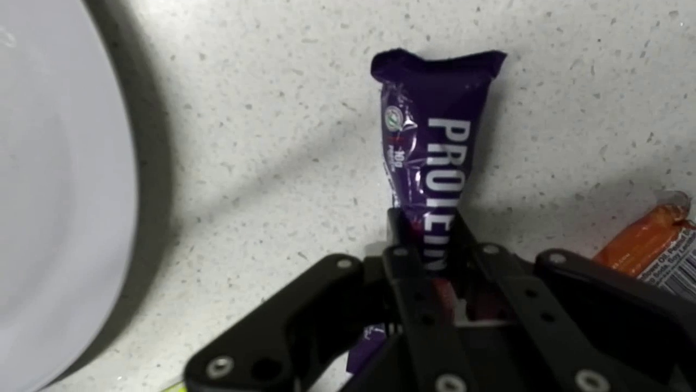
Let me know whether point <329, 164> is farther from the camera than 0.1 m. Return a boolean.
True
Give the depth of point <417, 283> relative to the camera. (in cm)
10.0 cm.
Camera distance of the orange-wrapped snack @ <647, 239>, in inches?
6.6 in.
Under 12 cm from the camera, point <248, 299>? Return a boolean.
False
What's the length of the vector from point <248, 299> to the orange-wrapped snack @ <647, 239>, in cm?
17.8 cm.
